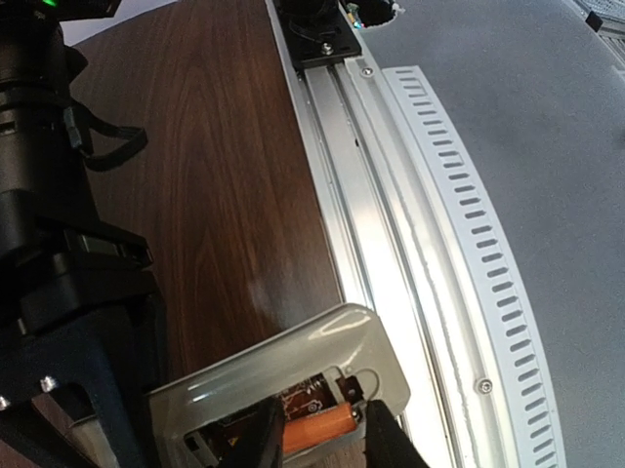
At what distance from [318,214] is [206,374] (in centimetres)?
15.3

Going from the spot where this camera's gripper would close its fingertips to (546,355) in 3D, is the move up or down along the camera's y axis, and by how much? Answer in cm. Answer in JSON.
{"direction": "down", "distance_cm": 2.6}

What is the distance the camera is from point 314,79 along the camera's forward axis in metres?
0.28

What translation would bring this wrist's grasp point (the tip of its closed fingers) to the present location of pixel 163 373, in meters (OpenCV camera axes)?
(-0.059, -0.005, 0.012)

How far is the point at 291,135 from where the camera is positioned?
25.6 cm

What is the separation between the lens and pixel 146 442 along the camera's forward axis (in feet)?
0.24

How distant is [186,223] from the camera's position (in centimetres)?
23.4

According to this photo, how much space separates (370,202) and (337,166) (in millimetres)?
39

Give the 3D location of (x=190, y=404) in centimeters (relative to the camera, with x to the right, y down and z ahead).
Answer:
(-4.1, 5.0, 8.9)

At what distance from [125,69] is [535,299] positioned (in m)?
0.47

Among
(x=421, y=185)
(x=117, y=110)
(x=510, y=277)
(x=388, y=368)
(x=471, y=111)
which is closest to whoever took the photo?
(x=388, y=368)

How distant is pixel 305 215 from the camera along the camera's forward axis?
0.23 m

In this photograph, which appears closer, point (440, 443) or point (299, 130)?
point (440, 443)

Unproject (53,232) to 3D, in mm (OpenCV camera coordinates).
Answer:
(-63, -3, 60)

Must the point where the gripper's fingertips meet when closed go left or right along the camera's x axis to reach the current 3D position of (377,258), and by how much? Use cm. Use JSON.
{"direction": "right", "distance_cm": 3.7}

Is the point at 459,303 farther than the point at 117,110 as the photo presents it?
No

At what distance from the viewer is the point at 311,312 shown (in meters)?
0.21

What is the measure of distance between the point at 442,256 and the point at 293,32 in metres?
0.26

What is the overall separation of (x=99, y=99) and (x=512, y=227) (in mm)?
432

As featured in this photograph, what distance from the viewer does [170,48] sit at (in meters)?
0.31

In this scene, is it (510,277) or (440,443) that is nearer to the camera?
(440,443)

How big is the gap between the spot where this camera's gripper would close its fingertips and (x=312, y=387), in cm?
1.0

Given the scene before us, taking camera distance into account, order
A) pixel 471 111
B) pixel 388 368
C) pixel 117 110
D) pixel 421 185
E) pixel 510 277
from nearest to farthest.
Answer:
pixel 388 368 < pixel 510 277 < pixel 421 185 < pixel 471 111 < pixel 117 110

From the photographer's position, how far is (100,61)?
0.32 m

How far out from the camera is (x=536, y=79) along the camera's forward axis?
27.4 cm

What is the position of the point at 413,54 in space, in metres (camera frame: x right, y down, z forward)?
(0.093, -0.191, 0.285)

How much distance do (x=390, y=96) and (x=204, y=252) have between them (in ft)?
0.66
